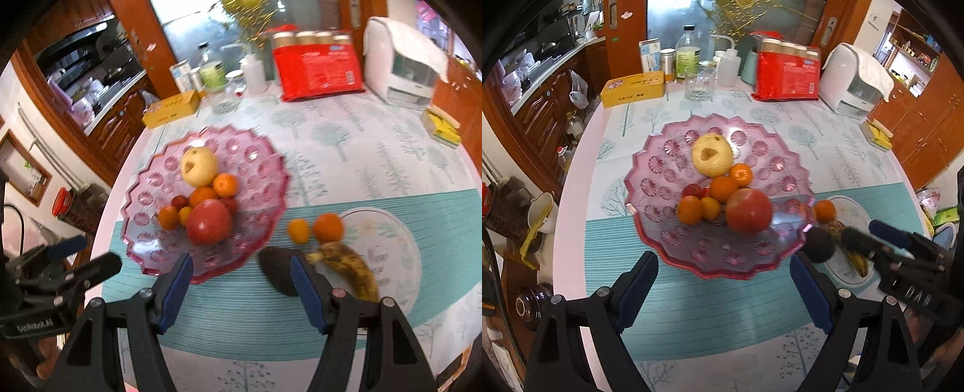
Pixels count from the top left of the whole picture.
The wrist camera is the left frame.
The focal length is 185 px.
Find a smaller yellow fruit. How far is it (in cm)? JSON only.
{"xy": [298, 230], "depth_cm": 23.9}
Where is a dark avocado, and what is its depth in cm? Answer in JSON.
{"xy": [277, 268], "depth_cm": 20.0}
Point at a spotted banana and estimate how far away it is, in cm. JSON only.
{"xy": [346, 265], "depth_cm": 19.3}
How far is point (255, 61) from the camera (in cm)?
40.9
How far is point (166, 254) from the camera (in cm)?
25.0
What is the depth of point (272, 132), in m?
0.38
